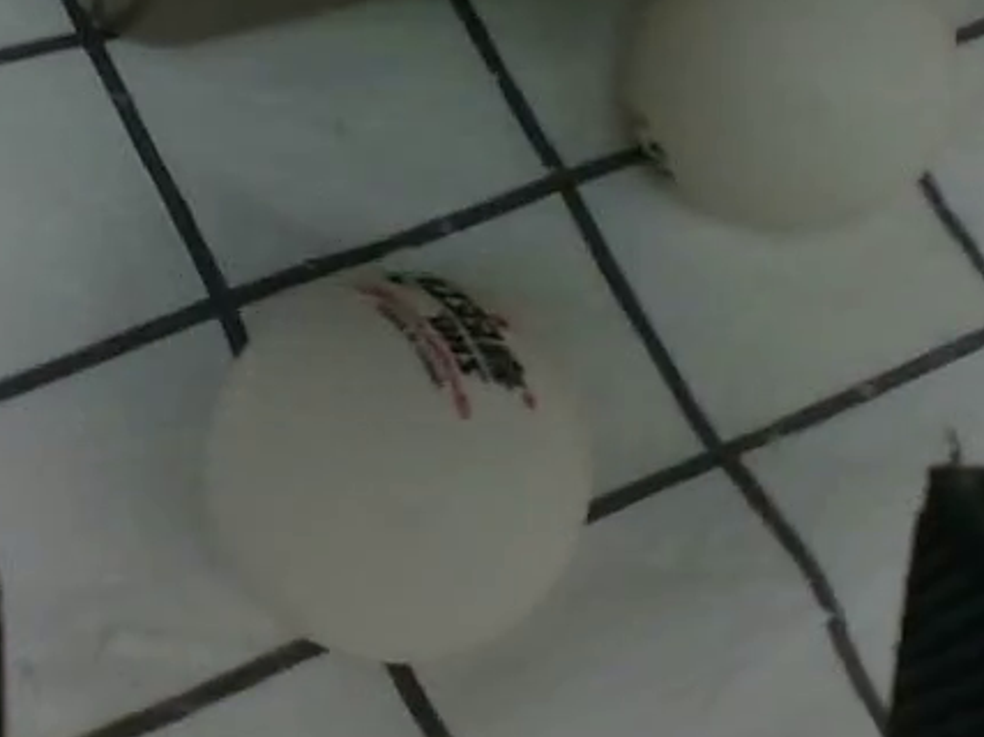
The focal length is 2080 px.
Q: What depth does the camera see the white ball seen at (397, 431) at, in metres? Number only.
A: 0.219
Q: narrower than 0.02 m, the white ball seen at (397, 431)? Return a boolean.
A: false
